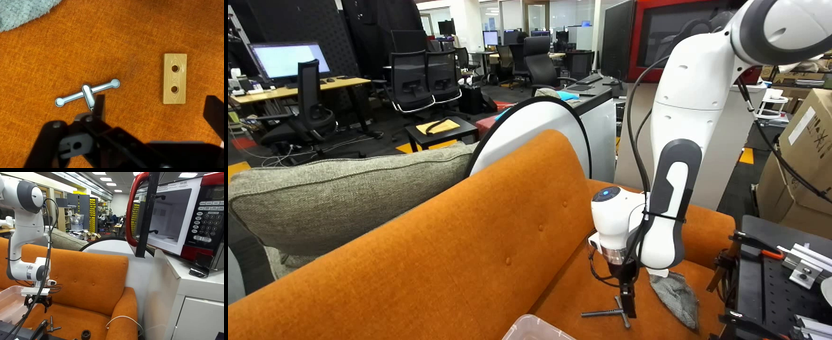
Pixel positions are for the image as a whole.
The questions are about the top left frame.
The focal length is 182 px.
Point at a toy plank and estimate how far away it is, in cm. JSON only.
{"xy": [175, 79], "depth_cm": 31.4}
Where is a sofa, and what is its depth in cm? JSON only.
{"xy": [137, 46], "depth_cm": 32.0}
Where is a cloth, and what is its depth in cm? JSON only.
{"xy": [15, 9], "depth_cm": 28.1}
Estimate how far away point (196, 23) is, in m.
0.325
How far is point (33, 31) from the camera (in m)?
0.310
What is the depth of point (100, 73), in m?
0.321
